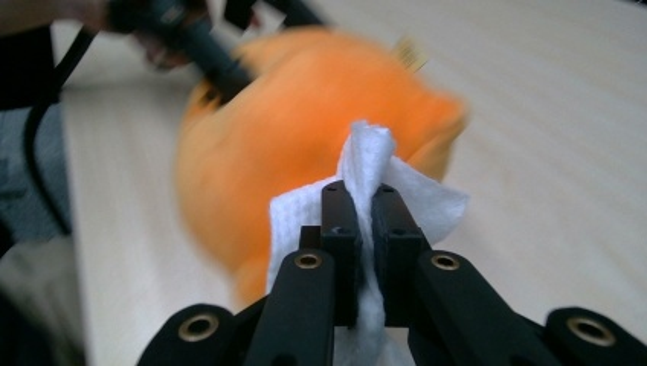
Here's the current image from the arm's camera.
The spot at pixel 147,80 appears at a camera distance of 12.3 inches.
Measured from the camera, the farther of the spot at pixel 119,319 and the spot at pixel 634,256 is the spot at pixel 634,256.
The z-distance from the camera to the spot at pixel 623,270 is 8.0 inches.
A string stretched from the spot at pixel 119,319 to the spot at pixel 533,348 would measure 7.4 inches.
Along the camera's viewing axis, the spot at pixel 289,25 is 8.7 inches out.
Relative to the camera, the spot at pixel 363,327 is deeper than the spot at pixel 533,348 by 1.2 inches.
